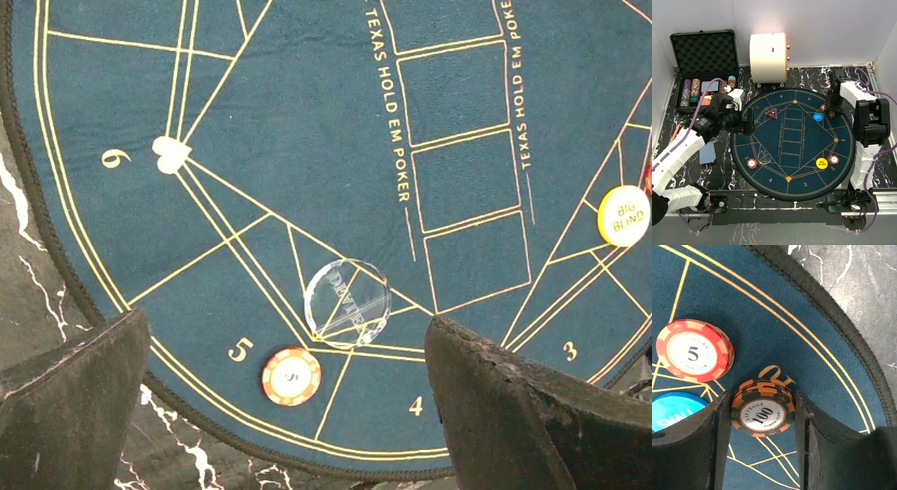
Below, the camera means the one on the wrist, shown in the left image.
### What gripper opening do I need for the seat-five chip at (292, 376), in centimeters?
Roughly 4.3 cm.

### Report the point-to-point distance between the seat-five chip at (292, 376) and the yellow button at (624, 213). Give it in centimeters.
Roughly 30.7 cm.

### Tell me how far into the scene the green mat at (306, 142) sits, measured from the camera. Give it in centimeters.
Roughly 31.1 cm.

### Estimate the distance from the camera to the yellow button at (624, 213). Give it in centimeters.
Roughly 38.2 cm.

